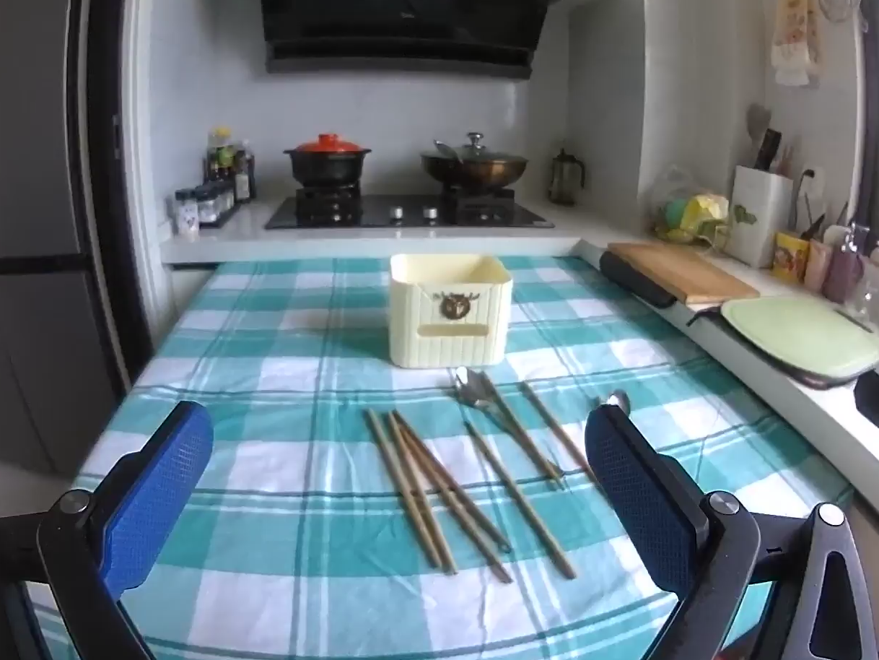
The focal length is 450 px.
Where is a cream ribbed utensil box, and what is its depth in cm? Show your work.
Pixel: (449, 305)
Opposite edges: (389, 311), (509, 311)
Apparent size = 509 − 389 = 120 px
Physical size ≈ 16.2 cm
Distance from the camera = focal length × physical size ÷ apparent size = 450 × 16.2 ÷ 120 = 60.8 cm
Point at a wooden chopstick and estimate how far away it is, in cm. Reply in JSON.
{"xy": [526, 507], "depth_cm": 36.6}
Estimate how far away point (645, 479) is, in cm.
7.6
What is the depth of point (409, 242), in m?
1.020
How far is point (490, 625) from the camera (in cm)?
25.2
